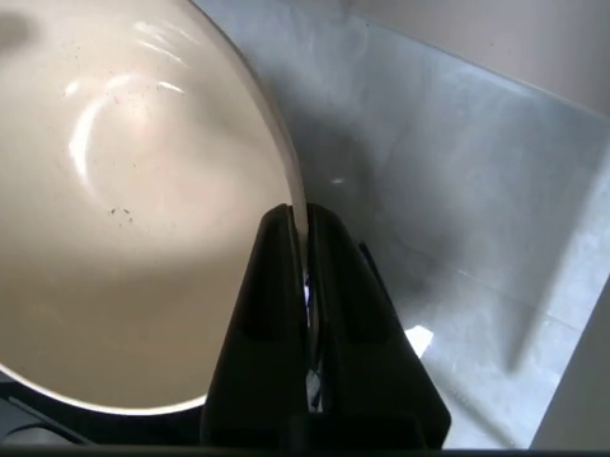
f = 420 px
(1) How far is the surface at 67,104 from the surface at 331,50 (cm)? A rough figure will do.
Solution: 50
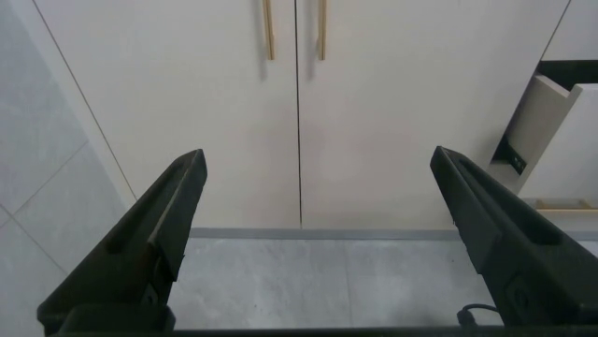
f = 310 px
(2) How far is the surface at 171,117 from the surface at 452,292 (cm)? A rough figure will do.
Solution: 77
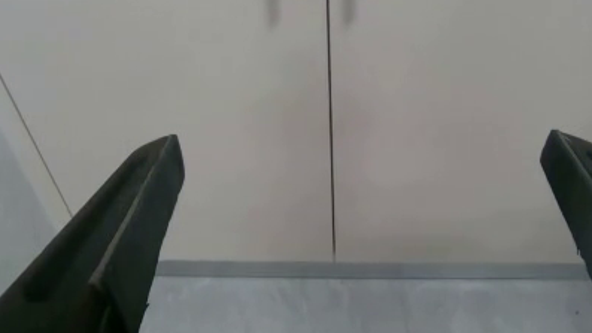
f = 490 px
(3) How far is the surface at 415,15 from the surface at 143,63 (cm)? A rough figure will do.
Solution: 31
